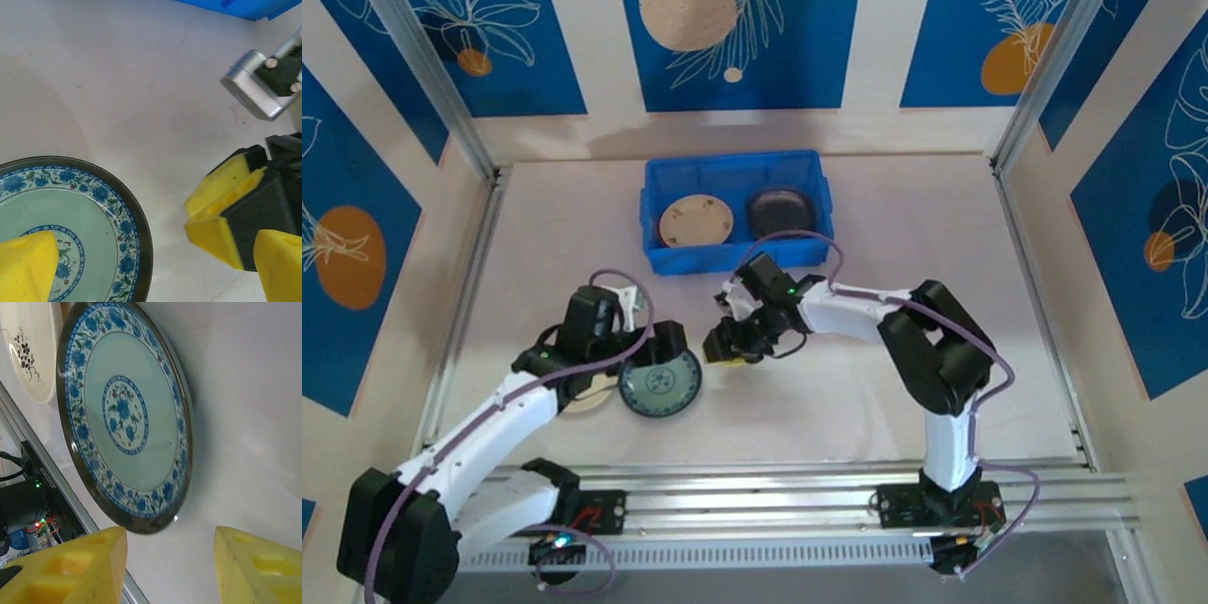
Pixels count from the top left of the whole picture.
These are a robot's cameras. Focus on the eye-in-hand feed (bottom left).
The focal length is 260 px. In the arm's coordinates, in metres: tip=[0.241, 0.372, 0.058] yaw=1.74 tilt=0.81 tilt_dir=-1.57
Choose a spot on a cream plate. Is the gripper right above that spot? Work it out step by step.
Cream plate: pixel (25, 343)
Going straight down, the gripper lands at: (238, 496)
Error right in the image ≈ -0.273 m
Error up in the image ≈ 0.077 m
Image right, in the arm's axes = (cos(yaw), sin(yaw)) = (cos(1.74), sin(1.74)) = (-0.168, 0.986)
Image up, in the arm's axes = (-sin(yaw), cos(yaw)) = (-0.986, -0.168)
Move = error right × image right + error up × image up = -0.273 × (-0.168, 0.986) + 0.077 × (-0.986, -0.168) = (-0.030, -0.282) m
New position = tip + move = (0.241, 0.372) + (-0.030, -0.282) = (0.211, 0.090) m
Length of the move = √((-0.030)² + (-0.282)²) = 0.284 m
Lined up (within 0.02 m)? 0.284 ≥ 0.02, so no
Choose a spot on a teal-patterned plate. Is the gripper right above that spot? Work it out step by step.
Teal-patterned plate: pixel (122, 415)
Going straight down, the gripper lands at: (238, 496)
Error right in the image ≈ -0.089 m
Error up in the image ≈ 0.025 m
Image right, in the arm's axes = (cos(yaw), sin(yaw)) = (cos(1.74), sin(1.74)) = (-0.168, 0.986)
Image up, in the arm's axes = (-sin(yaw), cos(yaw)) = (-0.986, -0.168)
Move = error right × image right + error up × image up = -0.089 × (-0.168, 0.986) + 0.025 × (-0.986, -0.168) = (-0.010, -0.092) m
New position = tip + move = (0.241, 0.372) + (-0.010, -0.092) = (0.231, 0.280) m
Length of the move = √((-0.010)² + (-0.092)²) = 0.093 m
Lined up (within 0.02 m)? 0.093 ≥ 0.02, so no
